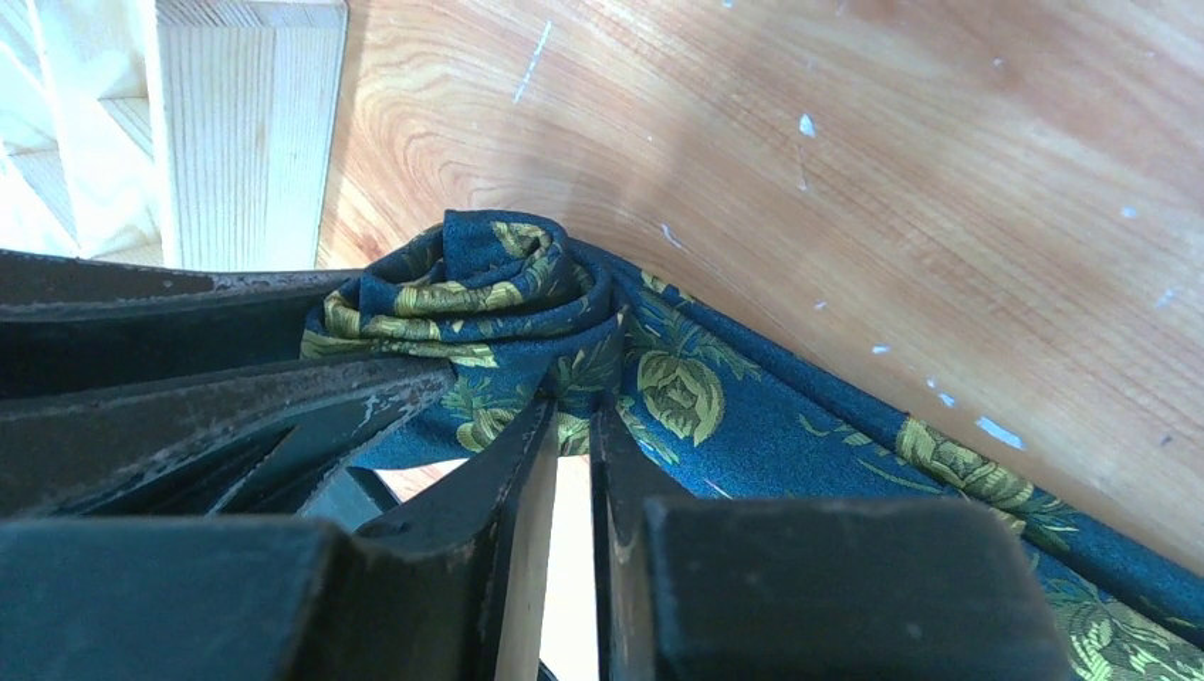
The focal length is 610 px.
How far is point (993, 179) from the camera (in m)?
0.103
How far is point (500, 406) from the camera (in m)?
0.140
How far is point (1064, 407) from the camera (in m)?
0.109
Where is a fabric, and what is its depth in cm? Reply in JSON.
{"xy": [499, 297], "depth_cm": 12.3}
